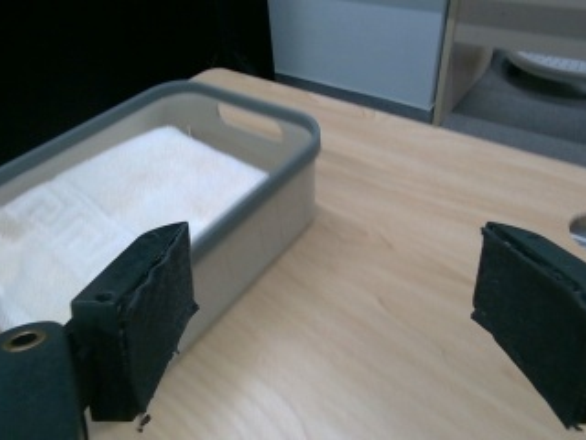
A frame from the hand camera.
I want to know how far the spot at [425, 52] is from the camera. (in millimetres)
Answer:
I'd say 1324 mm.
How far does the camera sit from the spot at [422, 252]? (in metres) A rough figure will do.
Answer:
Roughly 0.32 m from the viewpoint.
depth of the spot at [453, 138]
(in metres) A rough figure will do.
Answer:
0.43 m from the camera.
